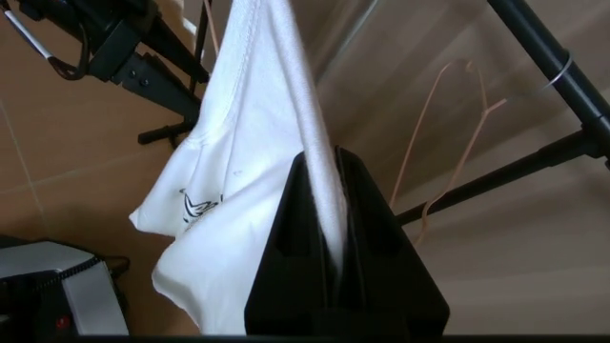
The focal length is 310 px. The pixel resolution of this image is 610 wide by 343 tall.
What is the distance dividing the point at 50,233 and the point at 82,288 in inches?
11.32

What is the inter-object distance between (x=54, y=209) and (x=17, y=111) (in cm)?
38.3

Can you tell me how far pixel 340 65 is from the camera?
772 millimetres

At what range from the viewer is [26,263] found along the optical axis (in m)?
0.76

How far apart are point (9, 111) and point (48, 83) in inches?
6.51

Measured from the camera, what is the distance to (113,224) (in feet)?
3.50

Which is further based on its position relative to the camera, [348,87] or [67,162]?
[67,162]

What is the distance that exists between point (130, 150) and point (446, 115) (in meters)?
1.12

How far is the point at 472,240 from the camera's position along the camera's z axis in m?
0.69

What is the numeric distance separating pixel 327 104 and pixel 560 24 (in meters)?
0.55

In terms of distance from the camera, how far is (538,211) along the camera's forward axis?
0.54 metres

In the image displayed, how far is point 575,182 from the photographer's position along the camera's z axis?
18.65 inches

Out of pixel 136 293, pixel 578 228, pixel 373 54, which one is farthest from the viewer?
pixel 136 293

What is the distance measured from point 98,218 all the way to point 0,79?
2.019 feet

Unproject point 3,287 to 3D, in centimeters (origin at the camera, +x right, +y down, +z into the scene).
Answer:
(-74.3, 29.1, 74.3)

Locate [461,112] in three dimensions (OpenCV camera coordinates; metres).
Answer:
(0.311, -0.112, 0.589)

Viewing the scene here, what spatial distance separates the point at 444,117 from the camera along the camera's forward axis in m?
0.62

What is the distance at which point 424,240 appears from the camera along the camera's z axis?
815 mm

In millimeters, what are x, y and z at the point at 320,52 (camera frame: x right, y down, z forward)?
(48, -312, 805)

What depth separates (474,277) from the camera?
727mm

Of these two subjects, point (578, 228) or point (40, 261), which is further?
point (40, 261)

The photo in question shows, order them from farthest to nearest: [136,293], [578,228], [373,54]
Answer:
1. [136,293]
2. [373,54]
3. [578,228]
